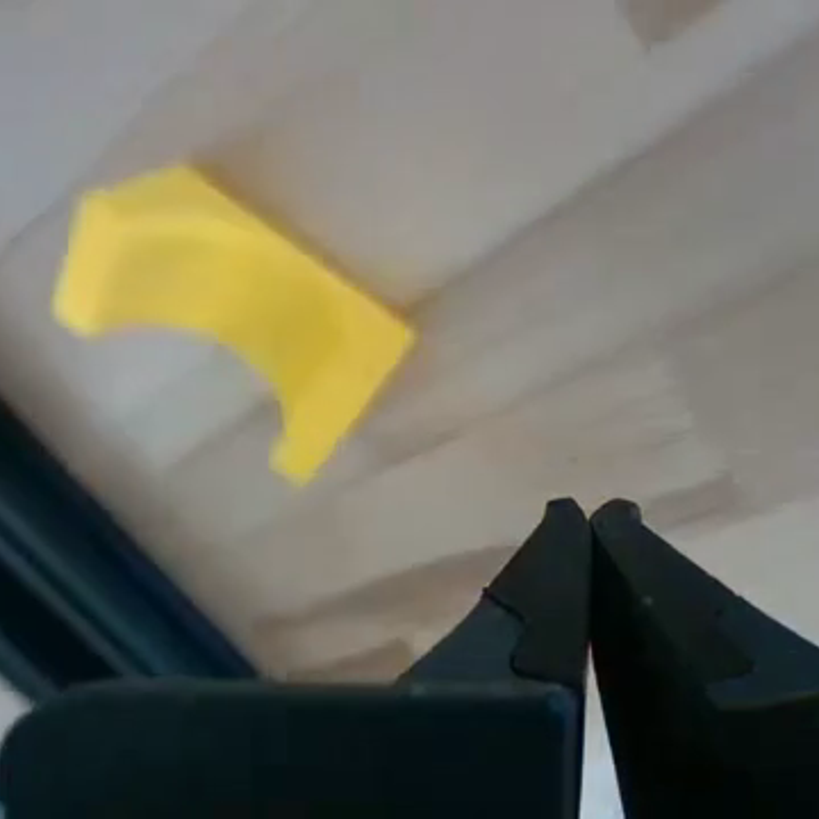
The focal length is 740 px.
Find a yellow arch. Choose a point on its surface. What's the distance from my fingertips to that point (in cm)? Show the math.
Where the fingertips would meet: pixel (578, 545), depth ≈ 11.0 cm
Yellow arch: pixel (228, 312), depth ≈ 15.7 cm
Forward = object depth - fingertip depth = 15.7 - 11.0 = 4.7 cm
Right of the fingertips ≈ -7.1 cm
Down from the fingertips ≈ -4.1 cm
Distance = √(forward² + right² + down²) = √(4.7² + (-7.1)² + (-4.1)²) = 9.5 cm
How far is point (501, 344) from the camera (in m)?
0.151
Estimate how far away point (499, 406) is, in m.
0.158
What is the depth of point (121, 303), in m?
0.144
